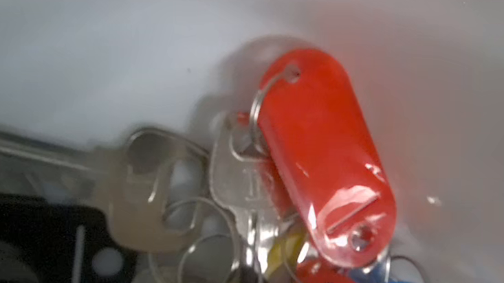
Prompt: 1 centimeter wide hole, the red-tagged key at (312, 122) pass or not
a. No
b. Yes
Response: a

